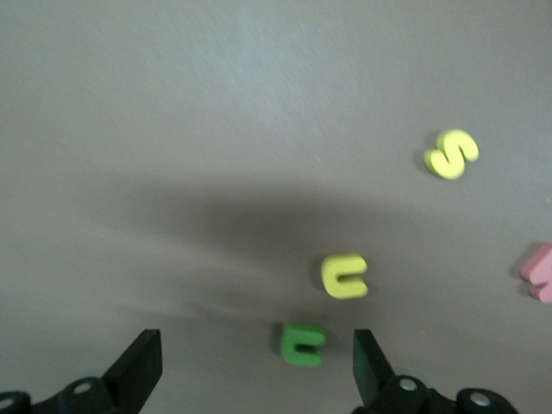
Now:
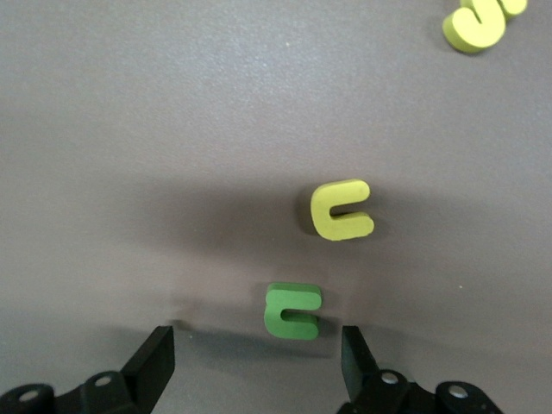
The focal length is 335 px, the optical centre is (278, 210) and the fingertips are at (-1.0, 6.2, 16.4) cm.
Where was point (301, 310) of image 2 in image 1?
[309, 345]
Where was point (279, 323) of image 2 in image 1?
[292, 354]
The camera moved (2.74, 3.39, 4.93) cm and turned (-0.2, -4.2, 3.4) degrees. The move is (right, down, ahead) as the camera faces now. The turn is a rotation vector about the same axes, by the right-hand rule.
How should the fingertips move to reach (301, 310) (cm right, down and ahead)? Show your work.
In image 1: (309, 345)
Lens distortion: small
Without the rotation = (309, 345) rotated by (0.2, 4.2, -3.4) degrees = (342, 342)
Disparity in x = 342 - 301 = 41 px
Pixels from centre = 342 - 278 = 64 px
Depth = (focal length * move right - pixels from centre * move ahead) / disparity = (335 * 2.74 - 64 * 4.93) / 41 = (917.9 - 315.52) / 41 = 602.38 / 41 = 14.7 cm
Right of the camera = (x - centre x) * depth / focal length = (301 - 278) * 14.7 / 335 = 1.0 cm
Down from the camera = (y - centre y) * depth / focal length = (310 - 210) * 14.7 / 335 = 4.4 cm
From the fingertips = (right, down, depth) - fingertips = (1.0, 4.4, 14.7) - (-1.0, 6.2, 16.4) = (2.0, -1.8, -1.7) cm
Between the fingers? no
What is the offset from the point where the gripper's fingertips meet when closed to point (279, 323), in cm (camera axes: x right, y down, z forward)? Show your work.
In image 1: (292, 354)
Lens distortion: small
Without the rotation = (292, 354) rotated by (0.2, 4.2, -3.4) degrees = (325, 352)
Disparity in x = 325 - 279 = 46 px
Pixels from centre = 325 - 278 = 47 px
Depth = (focal length * move right - pixels from centre * move ahead) / disparity = (335 * 2.74 - 47 * 4.93) / 46 = (917.9 - 231.71) / 46 = 686.19 / 46 = 14.9 cm
Right of the camera = (x - centre x) * depth / focal length = (279 - 278) * 14.9 / 335 = 0.0 cm
Down from the camera = (y - centre y) * depth / focal length = (323 - 210) * 14.9 / 335 = 5.0 cm
From the fingertips = (right, down, depth) - fingertips = (0.0, 5.0, 14.9) - (-1.0, 6.2, 16.4) = (1.0, -1.2, -1.5) cm
Between the fingers? maybe
